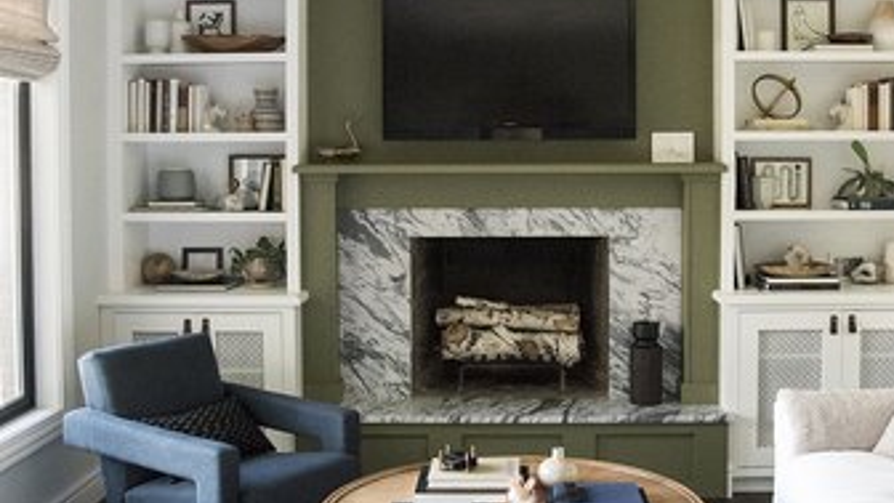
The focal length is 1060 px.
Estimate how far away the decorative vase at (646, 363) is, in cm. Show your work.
Endpoints: (644, 318), (646, 407)
True size ≈ 38.4 cm
Size in pixels = sqrt((646 - 644)^2 + (407 - 318)^2) = 89 px
Depth = focal length * true size / size in pixels = 1060 * 38.4 / 89 = 457.3 cm
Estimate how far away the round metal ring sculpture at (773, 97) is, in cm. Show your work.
Endpoints: (750, 98), (801, 98)
True size ≈ 23.8 cm
Size in pixels = 801 - 750 = 51 px
Depth = focal length * true size / size in pixels = 1060 * 23.8 / 51 = 494.7 cm
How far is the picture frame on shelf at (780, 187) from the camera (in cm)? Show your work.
Endpoints: (749, 184), (811, 184)
True size ≈ 28.7 cm
Size in pixels = 811 - 749 = 62 px
Depth = focal length * true size / size in pixels = 1060 * 28.7 / 62 = 490.7 cm
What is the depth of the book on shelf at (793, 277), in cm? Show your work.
Endpoints: (754, 277), (841, 277)
True size ≈ 38.0 cm
Size in pixels = 841 - 754 = 87 px
Depth = focal length * true size / size in pixels = 1060 * 38.0 / 87 = 463.0 cm
